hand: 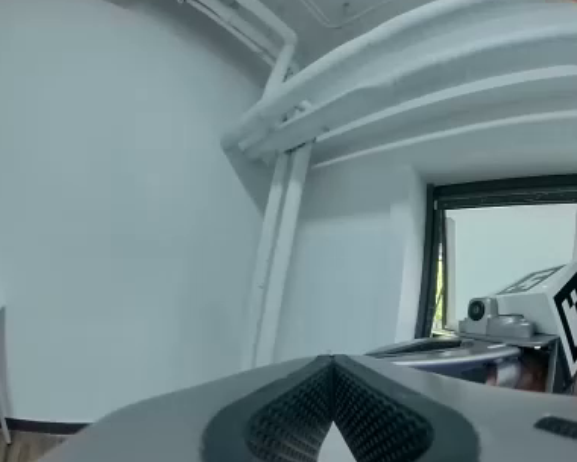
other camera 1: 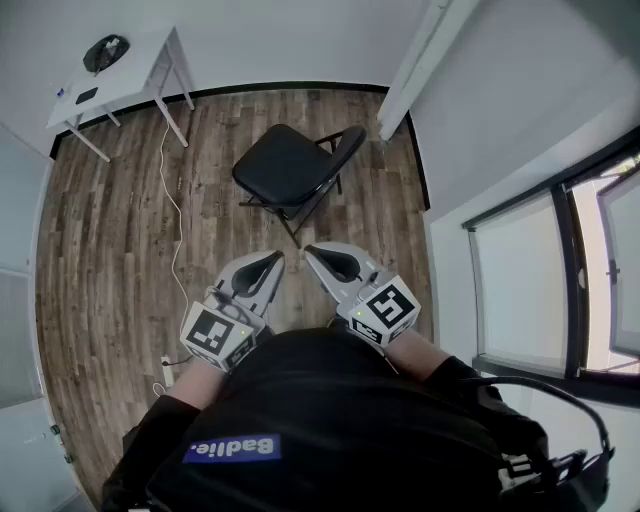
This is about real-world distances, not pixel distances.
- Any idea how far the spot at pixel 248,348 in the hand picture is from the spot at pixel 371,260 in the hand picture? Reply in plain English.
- My estimate is 3.1 feet.
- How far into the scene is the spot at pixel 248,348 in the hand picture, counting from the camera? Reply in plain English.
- That's 4.4 feet.
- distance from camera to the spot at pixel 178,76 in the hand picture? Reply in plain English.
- It's roughly 4.9 feet from the lens.
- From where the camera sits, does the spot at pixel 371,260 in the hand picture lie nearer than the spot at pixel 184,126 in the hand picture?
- Yep
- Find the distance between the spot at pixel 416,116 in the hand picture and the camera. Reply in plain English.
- I'd say 3.3 feet.
